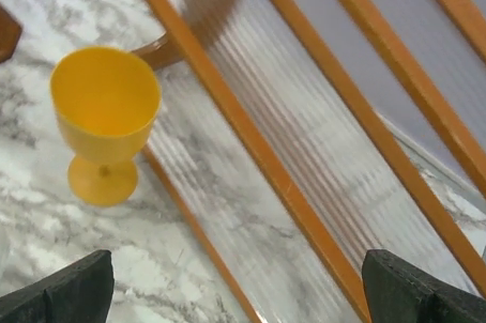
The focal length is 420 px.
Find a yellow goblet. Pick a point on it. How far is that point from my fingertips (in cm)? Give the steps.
Where the fingertips would meet: at (238, 256), depth ≈ 14.9 cm
Yellow goblet: at (104, 90), depth ≈ 36.9 cm
Ahead = object depth - fingertip depth = 36.9 - 14.9 = 22.0 cm
Right of the fingertips ≈ -12.8 cm
Down from the fingertips ≈ -11.9 cm
Total distance = sqrt(ahead^2 + right^2 + down^2) = sqrt(22.0^2 + (-12.8)^2 + (-11.9)^2) = 28.1 cm
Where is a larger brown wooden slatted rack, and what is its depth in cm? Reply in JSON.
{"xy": [292, 111], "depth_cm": 57.8}
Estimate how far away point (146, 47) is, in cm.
50.0
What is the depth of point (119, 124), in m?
0.392
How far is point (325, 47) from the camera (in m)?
0.430
